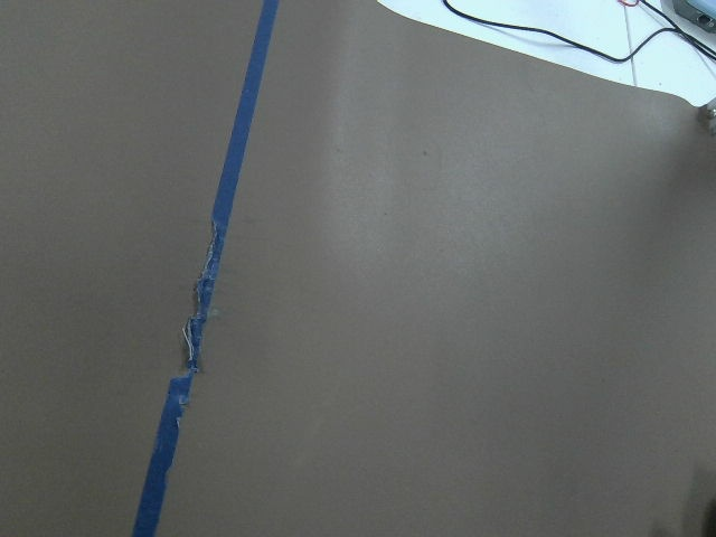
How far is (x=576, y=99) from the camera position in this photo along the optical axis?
40.9cm

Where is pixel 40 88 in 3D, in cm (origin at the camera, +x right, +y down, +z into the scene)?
(-18.2, -10.5, 29.8)

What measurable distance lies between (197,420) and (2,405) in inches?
3.44

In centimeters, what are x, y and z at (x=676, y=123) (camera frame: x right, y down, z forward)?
(26.3, -12.2, 42.9)

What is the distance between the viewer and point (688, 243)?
0.387 m

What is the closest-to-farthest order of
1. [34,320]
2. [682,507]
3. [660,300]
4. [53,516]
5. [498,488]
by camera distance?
1. [53,516]
2. [34,320]
3. [498,488]
4. [682,507]
5. [660,300]

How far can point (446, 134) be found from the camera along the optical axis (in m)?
0.363

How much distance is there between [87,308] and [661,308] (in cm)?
36.0

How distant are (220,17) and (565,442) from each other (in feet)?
1.139

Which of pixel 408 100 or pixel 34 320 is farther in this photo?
pixel 408 100

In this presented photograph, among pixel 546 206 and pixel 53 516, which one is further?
pixel 546 206

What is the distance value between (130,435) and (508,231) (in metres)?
0.255

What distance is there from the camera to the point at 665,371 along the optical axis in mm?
342

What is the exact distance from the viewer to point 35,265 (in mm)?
264

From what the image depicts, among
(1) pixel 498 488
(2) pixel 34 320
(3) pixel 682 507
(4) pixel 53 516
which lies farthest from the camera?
(3) pixel 682 507

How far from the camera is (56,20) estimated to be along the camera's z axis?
31.5cm

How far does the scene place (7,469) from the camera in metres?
0.231

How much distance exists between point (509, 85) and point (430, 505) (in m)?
0.301

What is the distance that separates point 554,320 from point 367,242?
13.0 cm

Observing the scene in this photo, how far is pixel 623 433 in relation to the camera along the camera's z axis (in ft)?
1.043

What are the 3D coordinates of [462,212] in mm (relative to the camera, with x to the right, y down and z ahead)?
(69, -39, 344)

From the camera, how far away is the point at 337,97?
1.147 feet

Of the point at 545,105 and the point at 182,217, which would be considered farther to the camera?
the point at 545,105
